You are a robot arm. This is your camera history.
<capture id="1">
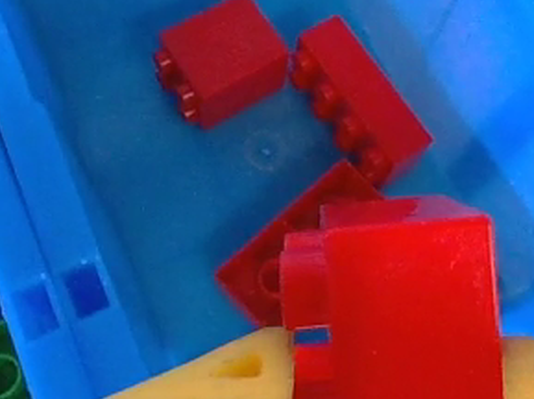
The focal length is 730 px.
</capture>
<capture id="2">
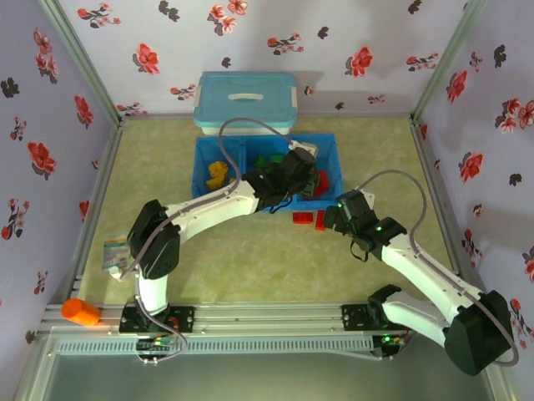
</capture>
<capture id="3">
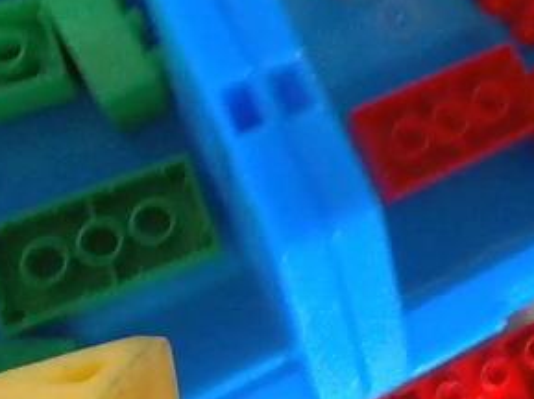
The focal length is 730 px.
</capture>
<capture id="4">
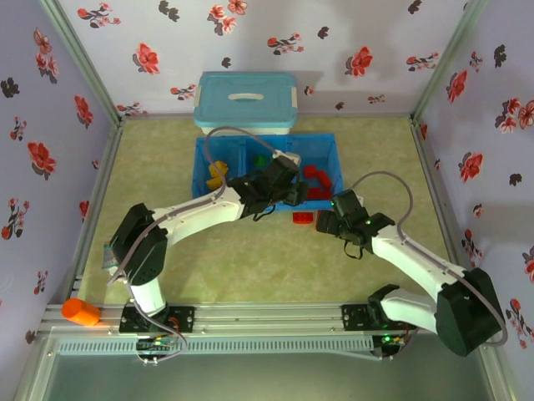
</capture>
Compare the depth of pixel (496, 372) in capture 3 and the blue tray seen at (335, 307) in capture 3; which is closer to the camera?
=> blue tray seen at (335, 307) in capture 3
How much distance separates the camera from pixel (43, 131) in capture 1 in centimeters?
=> 18.1
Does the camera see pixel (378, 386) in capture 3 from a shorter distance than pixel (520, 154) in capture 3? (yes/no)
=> yes
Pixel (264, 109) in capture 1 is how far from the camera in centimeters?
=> 30.2
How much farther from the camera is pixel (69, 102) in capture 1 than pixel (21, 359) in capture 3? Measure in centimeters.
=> 7.4
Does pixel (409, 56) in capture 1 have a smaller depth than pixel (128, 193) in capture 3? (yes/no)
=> no
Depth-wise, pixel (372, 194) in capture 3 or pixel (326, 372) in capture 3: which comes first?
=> pixel (372, 194) in capture 3
